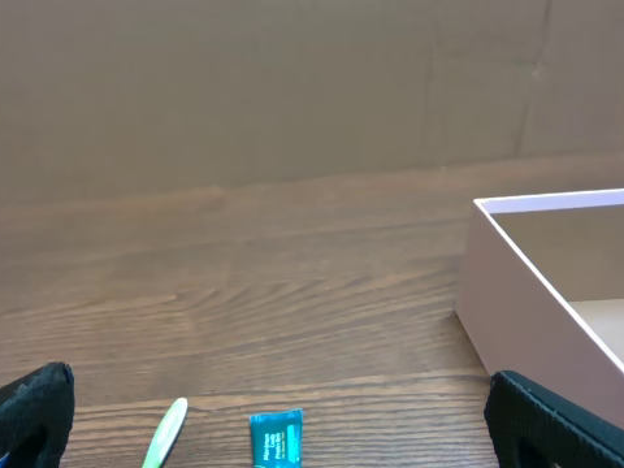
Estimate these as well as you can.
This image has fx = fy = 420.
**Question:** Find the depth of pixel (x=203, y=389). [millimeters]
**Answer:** 297 mm.

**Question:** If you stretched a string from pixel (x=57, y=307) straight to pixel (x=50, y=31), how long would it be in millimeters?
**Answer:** 333 mm.

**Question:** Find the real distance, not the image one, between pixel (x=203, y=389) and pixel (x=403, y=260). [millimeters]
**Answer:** 230 mm.

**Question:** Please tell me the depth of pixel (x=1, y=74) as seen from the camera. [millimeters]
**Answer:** 496 mm.

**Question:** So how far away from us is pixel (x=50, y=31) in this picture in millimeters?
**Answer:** 479 mm.

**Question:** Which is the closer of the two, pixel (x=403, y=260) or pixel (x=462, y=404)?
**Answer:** Pixel (x=462, y=404).

